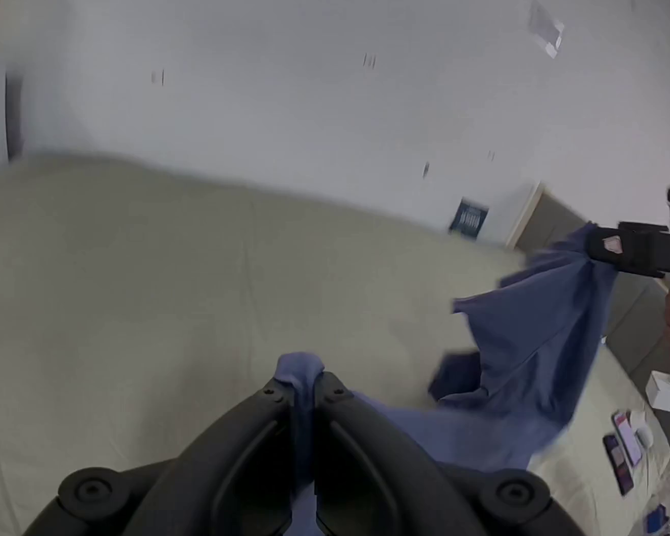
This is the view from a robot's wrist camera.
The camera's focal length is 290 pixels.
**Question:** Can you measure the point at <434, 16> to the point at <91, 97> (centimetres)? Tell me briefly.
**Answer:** approx 119.9 cm

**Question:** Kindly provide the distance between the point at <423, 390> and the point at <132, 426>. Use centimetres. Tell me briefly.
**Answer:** Somewhere around 39.1 cm.

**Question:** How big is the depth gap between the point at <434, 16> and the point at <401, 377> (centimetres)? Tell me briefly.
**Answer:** About 25.7 cm further away.

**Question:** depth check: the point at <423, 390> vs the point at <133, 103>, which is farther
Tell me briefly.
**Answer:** My answer is the point at <133, 103>.

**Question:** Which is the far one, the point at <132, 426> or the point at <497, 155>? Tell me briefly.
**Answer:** I'd go with the point at <497, 155>.

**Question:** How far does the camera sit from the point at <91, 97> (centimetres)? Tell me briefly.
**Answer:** About 62.9 cm from the camera.

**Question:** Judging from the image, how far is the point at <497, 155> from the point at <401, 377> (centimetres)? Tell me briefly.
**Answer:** approx 100.2 cm

